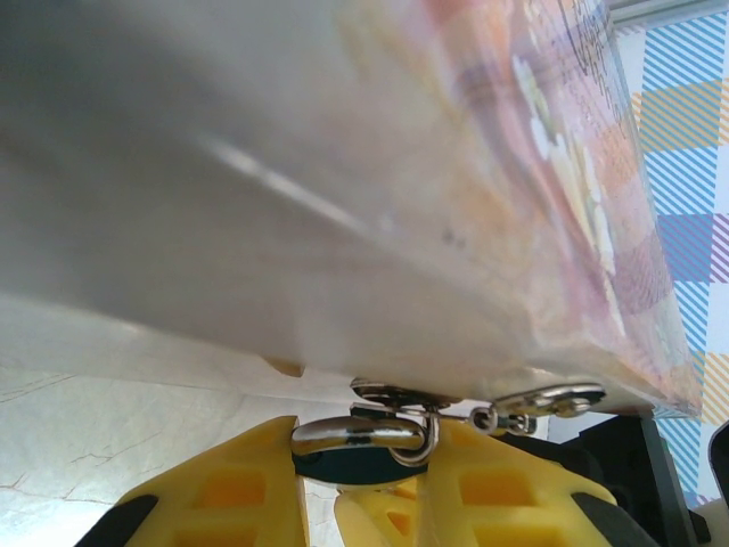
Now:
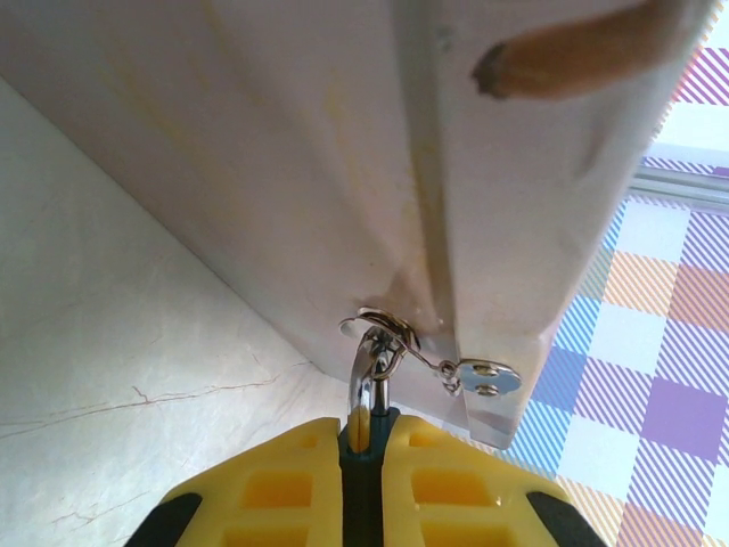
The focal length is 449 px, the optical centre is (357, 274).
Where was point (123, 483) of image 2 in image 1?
[130, 428]
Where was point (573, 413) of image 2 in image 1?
[710, 281]
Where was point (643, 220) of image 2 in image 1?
out of view
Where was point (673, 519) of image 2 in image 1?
out of view
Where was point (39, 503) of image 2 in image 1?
[51, 449]
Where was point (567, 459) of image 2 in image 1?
[714, 334]
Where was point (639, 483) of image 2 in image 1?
out of view
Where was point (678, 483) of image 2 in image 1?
out of view
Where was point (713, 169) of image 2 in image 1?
out of view
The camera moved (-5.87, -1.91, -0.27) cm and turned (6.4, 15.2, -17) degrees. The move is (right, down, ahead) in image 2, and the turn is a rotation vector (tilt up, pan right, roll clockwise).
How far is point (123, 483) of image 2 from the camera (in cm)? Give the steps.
In image 1: (130, 428)
Lens distortion: small
With the camera's turn undone = (130, 428) rotated by (-6.4, -15.2, 17) degrees = (-119, 412)
Shift in x = -119 - 123 = -242 px
Pixels from centre = -119 - 357 = -476 px
Depth = (focal length × move right - pixels from centre × move ahead) / shift = (449 × (-5.87) - (-476) × (-0.27)) / (-242) = (-2635.63 - 128.52) / (-242) = -2764.15 / (-242) = 11.4 cm
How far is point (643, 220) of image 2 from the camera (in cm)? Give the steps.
In image 1: out of view, so can't triangulate
Estimated depth ≈ 70.2 cm
